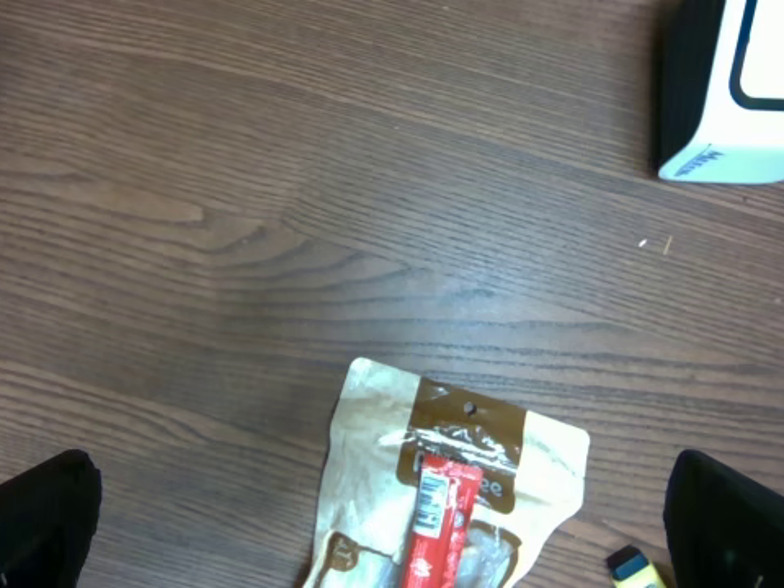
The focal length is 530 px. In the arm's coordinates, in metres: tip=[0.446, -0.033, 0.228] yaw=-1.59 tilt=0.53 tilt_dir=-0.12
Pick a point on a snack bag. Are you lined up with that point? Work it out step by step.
Snack bag: pixel (407, 417)
Going straight down, the gripper lands at: (352, 376)
Offset right in the image ~ 0.033 m
Offset up in the image ~ -0.023 m
Image right, in the arm's axes = (cos(yaw), sin(yaw)) = (cos(-1.59), sin(-1.59)) = (-0.019, -1.000)
Image up, in the arm's axes = (-sin(yaw), cos(yaw)) = (1.000, -0.019)
Move = offset right * image right + offset up * image up = 0.033 * (-0.019, -1.000) + (-0.023) * (1.000, -0.019) = (-0.024, -0.033) m
Target = tip + move = (0.446, -0.033) + (-0.024, -0.033) = (0.422, -0.066) m
Length of the move = sqrt((-0.024)**2 + (-0.033)**2) = 0.041 m
Lined up (within 0.02 m)? 0.041 >= 0.02, so no
